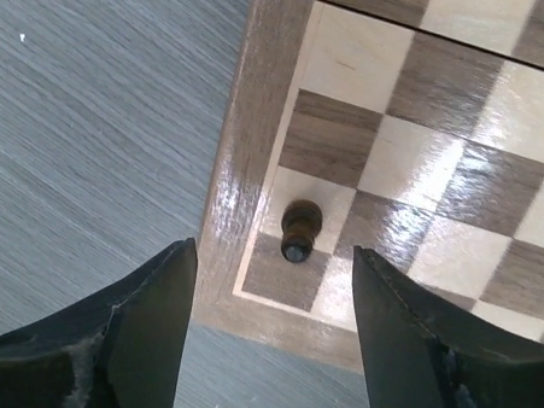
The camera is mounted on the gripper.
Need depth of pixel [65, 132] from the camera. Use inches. 8.3 inches or so.
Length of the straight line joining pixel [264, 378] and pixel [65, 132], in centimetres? It comes to 15.8 centimetres.
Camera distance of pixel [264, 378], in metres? 0.252 metres from the camera.
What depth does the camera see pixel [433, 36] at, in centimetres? Roughly 14.9 centimetres from the viewpoint.
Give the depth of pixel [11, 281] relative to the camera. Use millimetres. Its depth is about 251 millimetres.
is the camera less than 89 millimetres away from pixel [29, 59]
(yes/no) no
